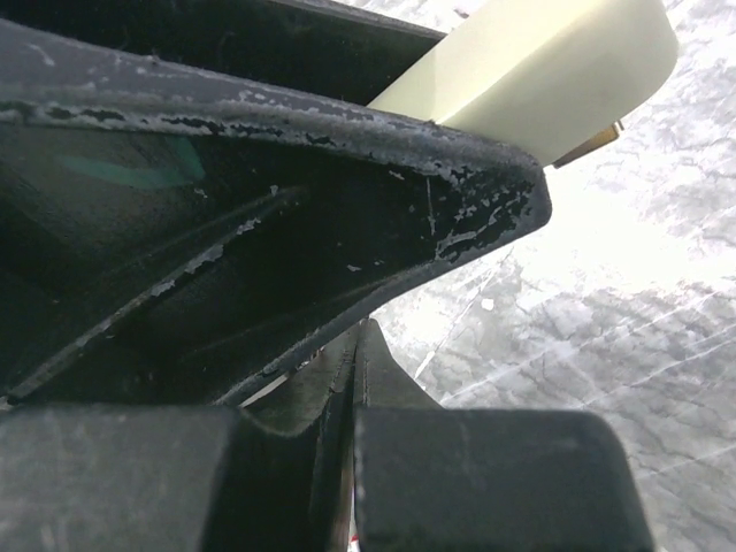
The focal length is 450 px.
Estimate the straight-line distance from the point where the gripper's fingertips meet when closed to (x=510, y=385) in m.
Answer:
0.11

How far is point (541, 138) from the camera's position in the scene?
2.52 inches

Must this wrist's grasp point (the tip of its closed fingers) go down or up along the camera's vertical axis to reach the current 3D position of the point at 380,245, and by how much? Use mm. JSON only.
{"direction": "up", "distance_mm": 23}

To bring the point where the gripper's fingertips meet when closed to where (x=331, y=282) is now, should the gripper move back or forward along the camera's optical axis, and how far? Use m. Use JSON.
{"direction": "back", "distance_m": 0.079}

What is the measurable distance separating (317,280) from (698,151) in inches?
8.00

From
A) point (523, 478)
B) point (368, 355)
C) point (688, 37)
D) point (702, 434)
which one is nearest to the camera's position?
point (523, 478)

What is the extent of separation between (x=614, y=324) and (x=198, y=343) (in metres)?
0.19

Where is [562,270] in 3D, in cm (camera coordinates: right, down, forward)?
(9.2, -0.1, 22.3)

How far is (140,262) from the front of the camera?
0.06m

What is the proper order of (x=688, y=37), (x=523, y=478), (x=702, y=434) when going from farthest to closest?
(x=688, y=37), (x=702, y=434), (x=523, y=478)

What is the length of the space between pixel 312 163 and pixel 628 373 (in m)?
0.19

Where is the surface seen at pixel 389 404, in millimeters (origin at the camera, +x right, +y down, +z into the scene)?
(2, 23, 80)

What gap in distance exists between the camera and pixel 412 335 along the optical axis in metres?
0.27

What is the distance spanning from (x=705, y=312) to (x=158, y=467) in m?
0.21

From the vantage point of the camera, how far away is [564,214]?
227mm

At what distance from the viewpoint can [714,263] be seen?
0.18 meters

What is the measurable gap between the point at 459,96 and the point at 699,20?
218mm

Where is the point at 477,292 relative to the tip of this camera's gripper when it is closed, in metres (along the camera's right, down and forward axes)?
(0.061, -0.008, 0.099)

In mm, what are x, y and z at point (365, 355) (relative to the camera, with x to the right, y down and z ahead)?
(-3, 20, 109)

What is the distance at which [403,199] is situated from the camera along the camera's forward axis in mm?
61

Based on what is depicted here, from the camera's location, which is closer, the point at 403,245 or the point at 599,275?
the point at 403,245

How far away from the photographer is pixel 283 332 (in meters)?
0.07

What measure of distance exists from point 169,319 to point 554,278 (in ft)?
0.64

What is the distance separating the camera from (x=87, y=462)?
3.1 centimetres

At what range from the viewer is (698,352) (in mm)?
183

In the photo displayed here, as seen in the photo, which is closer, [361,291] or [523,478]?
[523,478]

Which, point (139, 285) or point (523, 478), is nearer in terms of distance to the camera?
point (523, 478)
